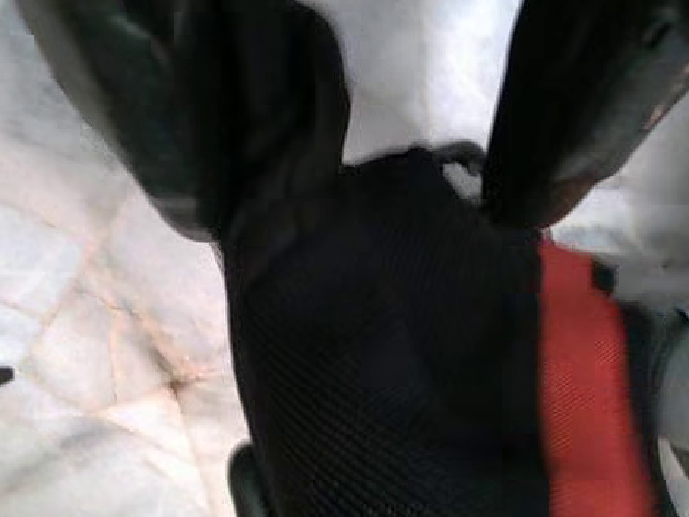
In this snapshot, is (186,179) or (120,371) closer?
(186,179)

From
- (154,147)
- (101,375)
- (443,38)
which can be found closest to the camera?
(154,147)

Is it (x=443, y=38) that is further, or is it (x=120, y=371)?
(x=120, y=371)

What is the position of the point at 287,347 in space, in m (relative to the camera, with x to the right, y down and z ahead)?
(-0.008, 0.012, 0.077)

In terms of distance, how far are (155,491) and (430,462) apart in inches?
39.81

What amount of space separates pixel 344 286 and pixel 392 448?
2.1 centimetres

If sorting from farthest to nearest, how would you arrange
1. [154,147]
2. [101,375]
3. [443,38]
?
[101,375]
[443,38]
[154,147]

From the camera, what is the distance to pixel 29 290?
31.54 inches

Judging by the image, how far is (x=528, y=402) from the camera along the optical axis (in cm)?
8.3

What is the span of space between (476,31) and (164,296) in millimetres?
549

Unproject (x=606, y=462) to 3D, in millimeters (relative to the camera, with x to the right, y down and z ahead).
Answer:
(36, 28, 81)

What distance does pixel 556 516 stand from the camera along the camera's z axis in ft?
0.242

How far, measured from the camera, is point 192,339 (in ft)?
2.821

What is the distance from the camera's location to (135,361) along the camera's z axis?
2.822 feet

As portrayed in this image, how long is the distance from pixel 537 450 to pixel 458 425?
0.013 m

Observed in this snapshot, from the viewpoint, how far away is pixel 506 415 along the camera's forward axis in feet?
0.264

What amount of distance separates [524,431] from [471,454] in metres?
0.011

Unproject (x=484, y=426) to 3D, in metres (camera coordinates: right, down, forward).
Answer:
(0.019, 0.023, 0.078)

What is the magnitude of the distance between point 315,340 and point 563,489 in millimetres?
38

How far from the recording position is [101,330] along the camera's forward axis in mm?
836

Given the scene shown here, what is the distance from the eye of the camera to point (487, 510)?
0.225ft

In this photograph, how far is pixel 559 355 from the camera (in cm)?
8.7

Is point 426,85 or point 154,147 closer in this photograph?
point 154,147
